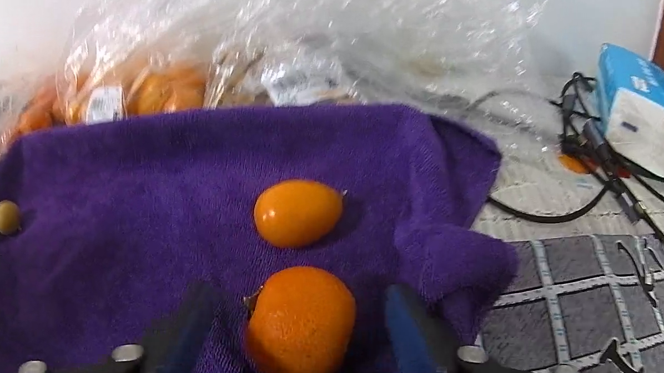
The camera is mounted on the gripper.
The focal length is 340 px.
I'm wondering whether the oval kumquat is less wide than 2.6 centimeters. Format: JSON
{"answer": false}

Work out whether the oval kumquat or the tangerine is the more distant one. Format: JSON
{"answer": "oval kumquat"}

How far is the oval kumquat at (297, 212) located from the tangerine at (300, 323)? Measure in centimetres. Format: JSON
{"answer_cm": 5.9}

